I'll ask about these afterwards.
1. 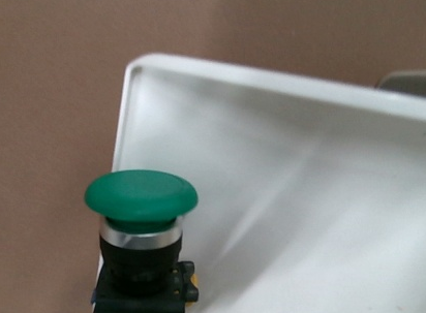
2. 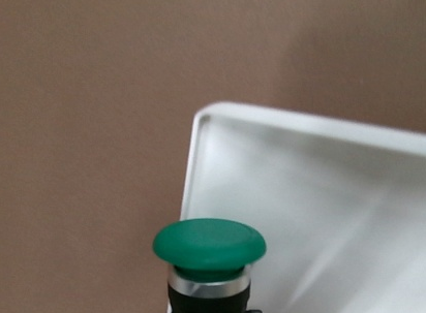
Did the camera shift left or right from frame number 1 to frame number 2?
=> left
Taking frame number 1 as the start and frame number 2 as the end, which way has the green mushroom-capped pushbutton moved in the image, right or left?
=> right
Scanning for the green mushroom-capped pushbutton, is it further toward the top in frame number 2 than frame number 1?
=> no
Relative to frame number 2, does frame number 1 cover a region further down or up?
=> down
